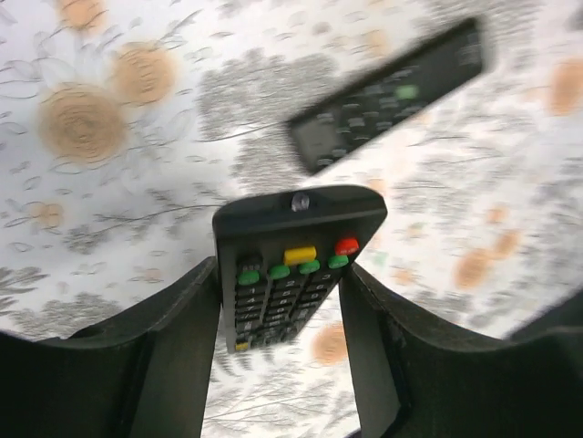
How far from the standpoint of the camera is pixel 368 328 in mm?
93

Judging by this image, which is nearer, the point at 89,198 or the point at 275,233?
the point at 275,233

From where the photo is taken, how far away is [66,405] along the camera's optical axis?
48 mm

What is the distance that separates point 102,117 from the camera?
18.3cm

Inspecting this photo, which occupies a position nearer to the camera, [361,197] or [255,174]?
[361,197]

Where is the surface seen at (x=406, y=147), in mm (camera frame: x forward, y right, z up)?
(254, 87, 53)

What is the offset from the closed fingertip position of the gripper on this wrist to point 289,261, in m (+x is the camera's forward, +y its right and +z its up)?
(-0.043, 0.003, 0.006)

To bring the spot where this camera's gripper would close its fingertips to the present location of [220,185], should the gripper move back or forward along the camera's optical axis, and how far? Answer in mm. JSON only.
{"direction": "forward", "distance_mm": 67}

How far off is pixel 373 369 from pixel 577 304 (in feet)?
1.478

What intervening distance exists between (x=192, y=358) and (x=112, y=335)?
0.110 ft

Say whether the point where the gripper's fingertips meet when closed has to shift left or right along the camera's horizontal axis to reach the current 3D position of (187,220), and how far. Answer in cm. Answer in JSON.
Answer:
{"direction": "left", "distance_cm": 5.7}

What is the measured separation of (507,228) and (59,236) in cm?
35.0

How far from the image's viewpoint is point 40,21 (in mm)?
162

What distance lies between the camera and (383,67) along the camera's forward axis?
227 mm

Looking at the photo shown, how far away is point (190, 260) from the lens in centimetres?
22.6

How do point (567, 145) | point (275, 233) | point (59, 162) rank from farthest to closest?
point (567, 145), point (59, 162), point (275, 233)

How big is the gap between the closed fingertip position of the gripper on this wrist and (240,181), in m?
0.086

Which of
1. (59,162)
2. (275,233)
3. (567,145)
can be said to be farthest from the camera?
(567,145)

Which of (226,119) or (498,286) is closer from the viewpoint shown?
(226,119)

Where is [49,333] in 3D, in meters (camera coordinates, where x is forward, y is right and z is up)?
(0.210, -0.140, -0.066)

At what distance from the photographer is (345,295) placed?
127 mm

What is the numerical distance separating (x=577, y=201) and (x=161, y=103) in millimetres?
386

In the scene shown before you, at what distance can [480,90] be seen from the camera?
26.0 cm

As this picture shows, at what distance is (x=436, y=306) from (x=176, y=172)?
254mm

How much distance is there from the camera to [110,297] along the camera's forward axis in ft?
0.708

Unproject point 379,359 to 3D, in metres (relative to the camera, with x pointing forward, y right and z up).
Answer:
(0.084, 0.022, -0.032)

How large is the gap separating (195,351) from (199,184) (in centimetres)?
12.8
